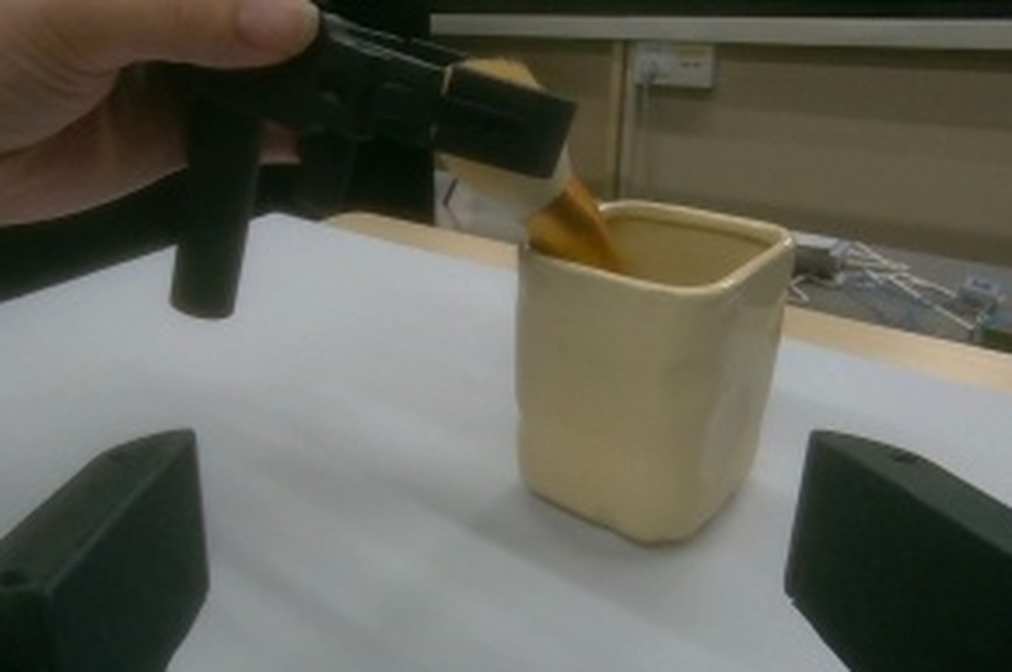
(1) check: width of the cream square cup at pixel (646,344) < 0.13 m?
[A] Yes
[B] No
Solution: A
